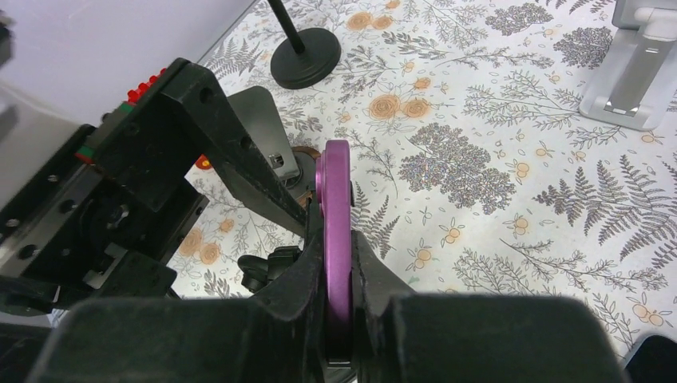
[request] Tell me the distance from the viewpoint to pixel (120, 30). Reply in plain English.
[reply] Roughly 59.3 cm.
[request] How much distance separates the camera from pixel (615, 139)? Reply in plain English.
[reply] Roughly 32.6 cm from the viewpoint.
[request] What depth would a depth sensor at the camera report for pixel (44, 55)? Reply in plain English.
[reply] It's about 53.4 cm away.
[request] How much distance lies between pixel (576, 192) and pixel (44, 55), point to point? Reply in plain English.
[reply] They're about 74.8 cm apart.
[request] How far apart, point to point, are pixel (615, 139) and pixel (506, 230)? Reply in plain English.
[reply] 13.8 cm
[request] Estimate the distance from the camera to pixel (576, 192). Reply in plain English.
[reply] 31.7 cm or so.
[request] Distance from camera: which is greater, pixel (310, 134) or pixel (506, 230)? Reply in plain English.
[reply] It's pixel (310, 134).
[request] please estimate depth for pixel (560, 120)
Reply in plain English.
[reply] That's 35.2 cm.
